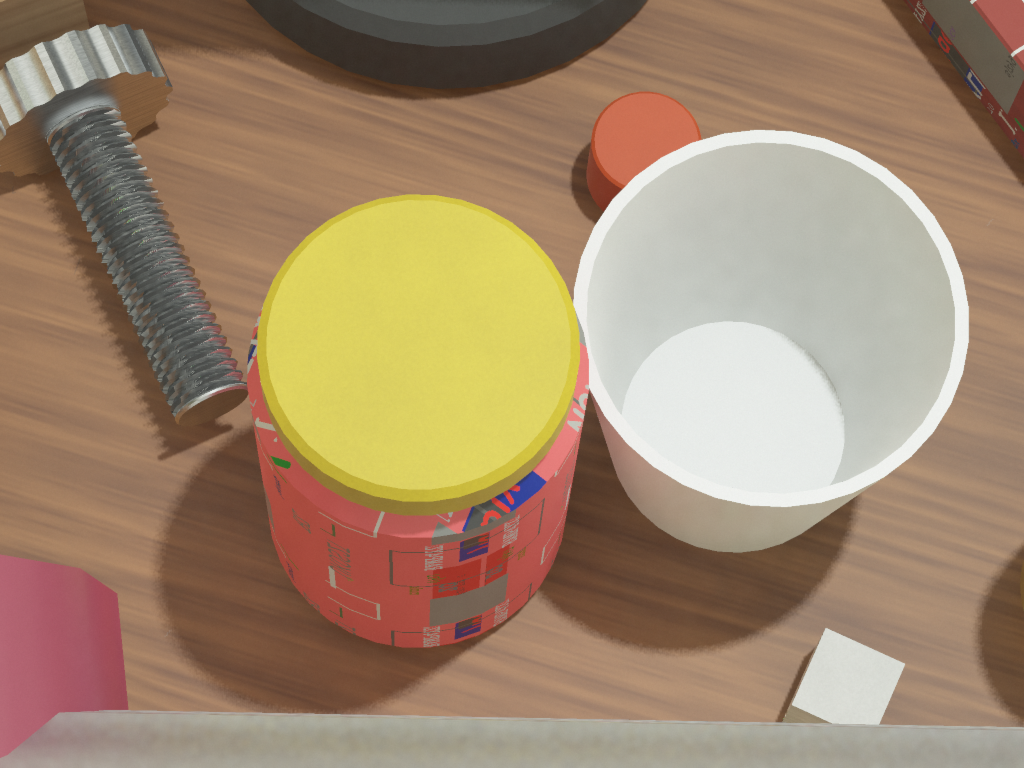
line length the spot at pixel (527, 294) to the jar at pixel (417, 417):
35 mm
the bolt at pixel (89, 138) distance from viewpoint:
776 mm
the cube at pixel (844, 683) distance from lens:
754 mm
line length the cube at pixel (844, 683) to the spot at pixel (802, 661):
24 mm
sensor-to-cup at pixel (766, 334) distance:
796 mm
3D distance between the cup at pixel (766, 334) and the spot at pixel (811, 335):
13 mm
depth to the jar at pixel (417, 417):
655 mm
